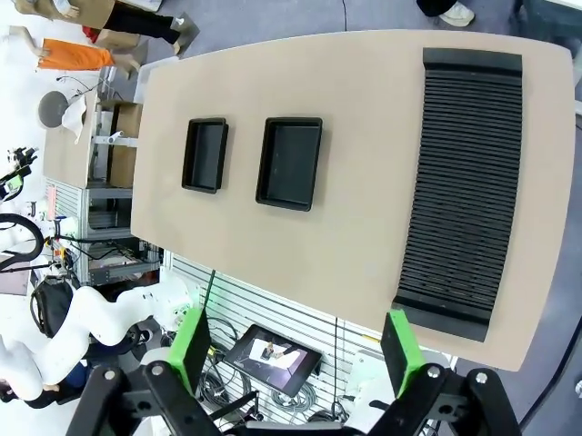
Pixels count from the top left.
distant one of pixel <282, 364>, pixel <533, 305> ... pixel <282, 364>
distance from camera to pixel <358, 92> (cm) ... 59.7
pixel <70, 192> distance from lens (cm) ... 178.2
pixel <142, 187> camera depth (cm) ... 101.8
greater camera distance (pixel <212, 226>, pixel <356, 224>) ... pixel <212, 226>
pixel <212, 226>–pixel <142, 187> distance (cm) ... 37.2
